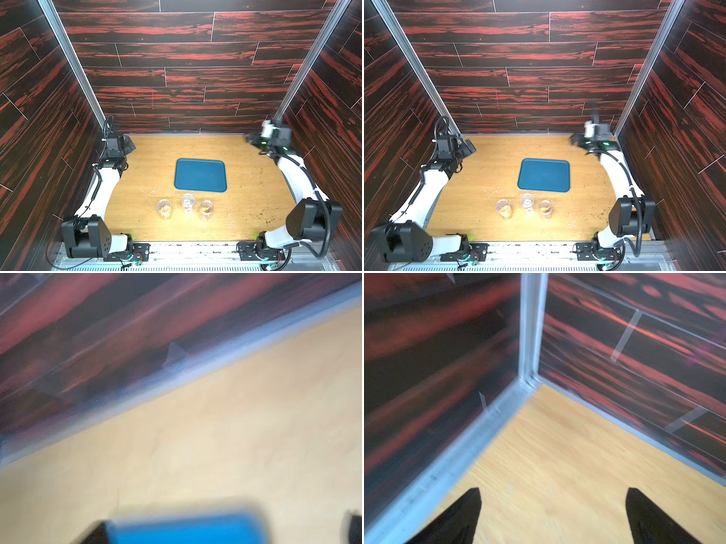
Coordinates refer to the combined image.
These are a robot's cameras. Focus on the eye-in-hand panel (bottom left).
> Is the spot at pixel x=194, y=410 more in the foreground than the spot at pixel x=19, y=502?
Yes
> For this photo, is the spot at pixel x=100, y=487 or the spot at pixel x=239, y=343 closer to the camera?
The spot at pixel x=239, y=343
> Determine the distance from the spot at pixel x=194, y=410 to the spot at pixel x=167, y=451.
8.0 cm
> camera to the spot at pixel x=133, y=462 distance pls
52.2 cm
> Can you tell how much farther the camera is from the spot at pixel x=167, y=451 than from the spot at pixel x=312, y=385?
12.9 cm
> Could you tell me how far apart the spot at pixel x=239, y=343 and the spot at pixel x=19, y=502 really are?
62.3 cm
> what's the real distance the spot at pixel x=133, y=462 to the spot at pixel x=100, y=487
8.6 cm
